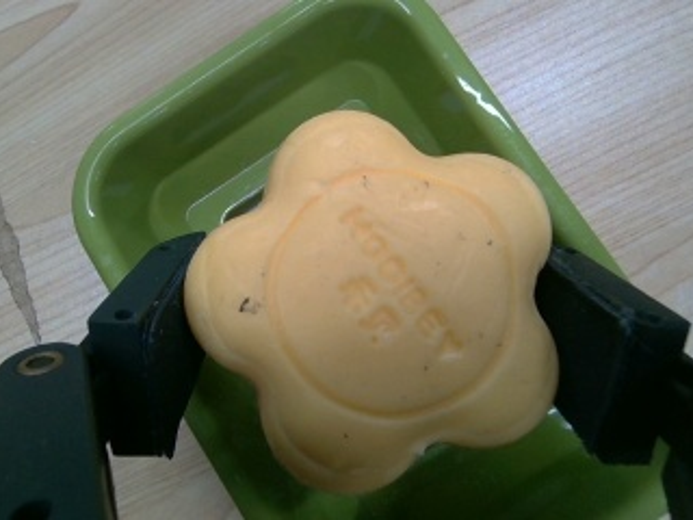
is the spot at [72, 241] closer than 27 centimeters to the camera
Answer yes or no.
Yes.
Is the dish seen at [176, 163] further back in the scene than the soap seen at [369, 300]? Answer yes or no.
Yes.
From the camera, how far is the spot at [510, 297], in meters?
0.07 meters.
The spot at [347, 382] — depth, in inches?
3 inches.
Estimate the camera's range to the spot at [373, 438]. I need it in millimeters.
71 millimeters.
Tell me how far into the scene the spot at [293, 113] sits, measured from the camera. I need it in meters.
0.12 meters.
